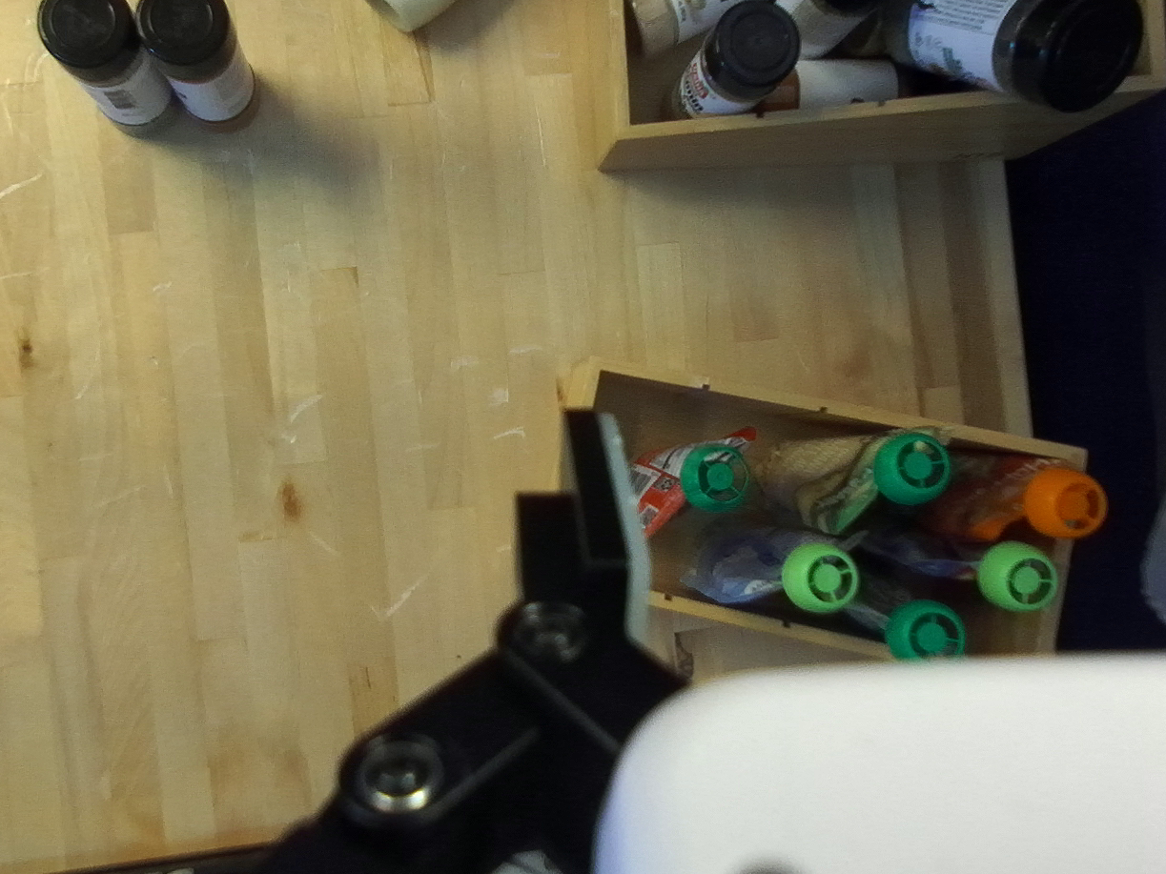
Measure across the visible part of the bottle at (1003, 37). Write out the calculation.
True span ≈ 12.9 cm
Endpoints: (885, 21), (1136, 55)
Span in pixels = √((1136 − 885)² + (55 − 21)²) = 253 px
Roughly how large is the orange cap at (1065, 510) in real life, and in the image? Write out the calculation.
True span ≈ 3.2 cm
Endpoints: (1065, 467), (1065, 538)
Span in pixels = 538 − 467 = 71 px
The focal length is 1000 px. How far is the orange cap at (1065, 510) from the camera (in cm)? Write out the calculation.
Distance = focal length × true span / span in pixels = 1000 × 3.2 / 71 = 45.1 cm
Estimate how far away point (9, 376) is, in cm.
57.8
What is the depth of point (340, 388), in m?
0.59
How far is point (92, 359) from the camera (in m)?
0.58
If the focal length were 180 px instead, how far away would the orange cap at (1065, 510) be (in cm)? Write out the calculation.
Distance = focal length × true span / span in pixels = 180 × 3.2 / 71 = 8.1 cm
